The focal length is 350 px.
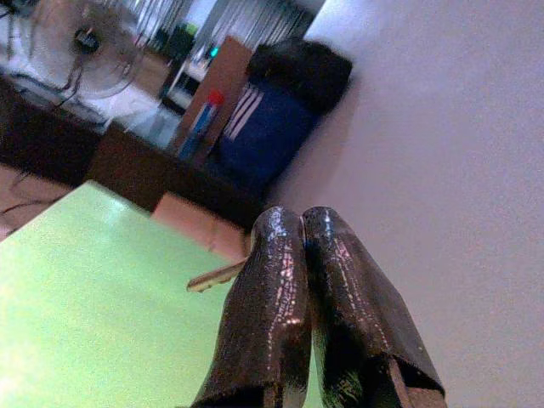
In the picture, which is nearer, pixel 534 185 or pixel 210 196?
pixel 534 185

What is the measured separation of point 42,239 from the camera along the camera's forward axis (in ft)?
1.25

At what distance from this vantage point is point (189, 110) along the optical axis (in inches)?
46.85

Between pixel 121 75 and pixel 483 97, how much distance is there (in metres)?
1.29

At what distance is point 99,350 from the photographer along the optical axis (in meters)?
0.31

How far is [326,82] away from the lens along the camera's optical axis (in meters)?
1.00

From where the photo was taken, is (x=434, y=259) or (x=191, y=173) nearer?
(x=434, y=259)

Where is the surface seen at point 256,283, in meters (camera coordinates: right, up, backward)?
(-0.003, -0.016, -0.065)

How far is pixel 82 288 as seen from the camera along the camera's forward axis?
355 millimetres

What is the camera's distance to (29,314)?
298mm

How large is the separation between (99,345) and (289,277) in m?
0.32

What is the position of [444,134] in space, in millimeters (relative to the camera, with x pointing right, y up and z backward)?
(280, 107, -544)

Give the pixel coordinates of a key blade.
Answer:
(218, 274)

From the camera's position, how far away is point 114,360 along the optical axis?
0.31 metres

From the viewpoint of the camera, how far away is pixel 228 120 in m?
1.18

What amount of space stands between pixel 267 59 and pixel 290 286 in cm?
106.6

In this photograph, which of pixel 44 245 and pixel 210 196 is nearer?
pixel 44 245

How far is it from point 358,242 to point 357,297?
1.8cm
